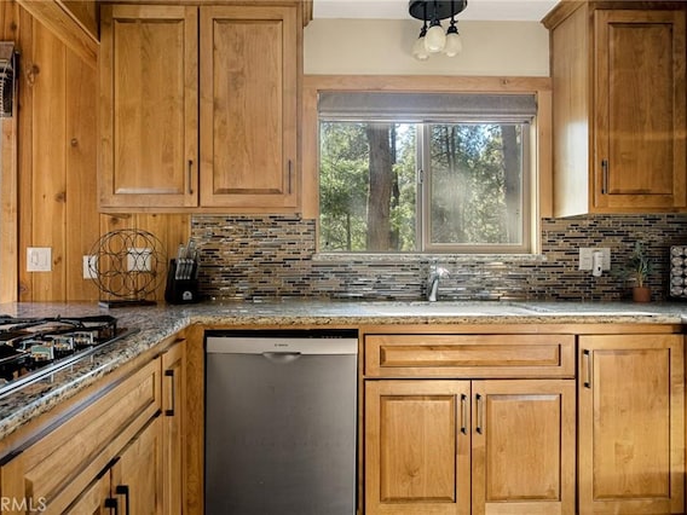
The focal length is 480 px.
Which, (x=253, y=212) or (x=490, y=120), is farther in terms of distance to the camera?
(x=490, y=120)

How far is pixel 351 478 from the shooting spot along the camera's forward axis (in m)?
1.80

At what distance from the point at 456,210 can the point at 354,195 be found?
0.54 metres

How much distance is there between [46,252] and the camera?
2.27 meters

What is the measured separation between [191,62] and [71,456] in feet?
5.44

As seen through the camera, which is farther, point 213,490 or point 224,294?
point 224,294

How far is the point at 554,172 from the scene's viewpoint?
2.43 meters

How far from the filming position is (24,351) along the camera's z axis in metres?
0.99

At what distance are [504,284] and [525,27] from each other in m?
1.32

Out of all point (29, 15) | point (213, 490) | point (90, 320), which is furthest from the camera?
point (29, 15)

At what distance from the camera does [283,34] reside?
6.71ft

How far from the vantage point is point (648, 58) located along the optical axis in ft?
7.08

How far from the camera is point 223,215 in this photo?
2354mm

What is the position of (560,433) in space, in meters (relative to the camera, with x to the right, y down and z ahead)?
(0.84, 0.68, 1.86)

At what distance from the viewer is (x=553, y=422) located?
1859mm

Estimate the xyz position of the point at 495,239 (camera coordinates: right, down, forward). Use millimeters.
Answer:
(802, -93, 2537)

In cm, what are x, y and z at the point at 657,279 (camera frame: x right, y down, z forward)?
(162, 12, 249)

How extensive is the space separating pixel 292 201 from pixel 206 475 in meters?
1.14

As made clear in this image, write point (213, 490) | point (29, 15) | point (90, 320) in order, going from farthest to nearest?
point (29, 15)
point (213, 490)
point (90, 320)

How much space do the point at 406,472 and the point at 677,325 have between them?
3.93ft

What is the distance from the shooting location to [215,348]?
178 centimetres

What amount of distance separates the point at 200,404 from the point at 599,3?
2.40 meters
